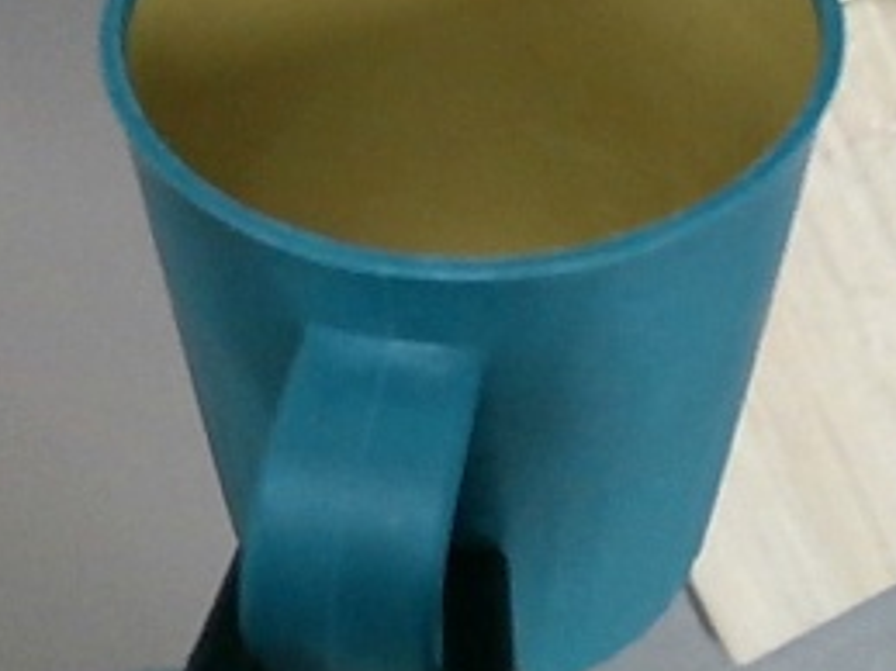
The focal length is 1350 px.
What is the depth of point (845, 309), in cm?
44.1
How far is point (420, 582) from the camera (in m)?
0.115
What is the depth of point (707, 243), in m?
0.125
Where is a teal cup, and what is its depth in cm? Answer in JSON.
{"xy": [468, 84], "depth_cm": 18.6}
